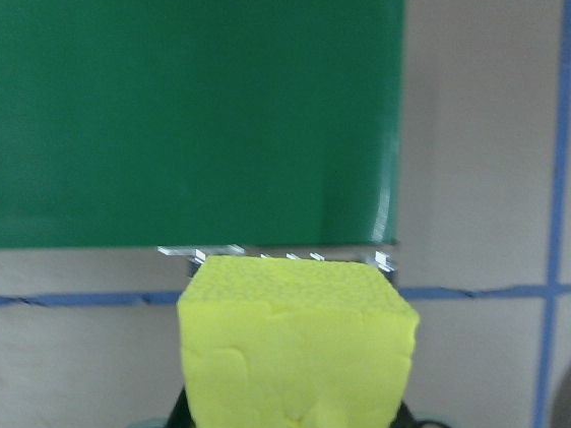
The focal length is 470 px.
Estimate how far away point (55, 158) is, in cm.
25.1
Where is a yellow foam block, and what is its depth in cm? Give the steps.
Location: (299, 346)
Edges: (182, 359), (410, 359)
Apparent span = 410 - 182 = 228 px
Actual span ≈ 6.0 cm
Depth = focal length · actual span / apparent span = 470 · 6.0 / 228 = 12.4 cm
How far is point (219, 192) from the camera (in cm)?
25.7
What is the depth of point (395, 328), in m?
0.12
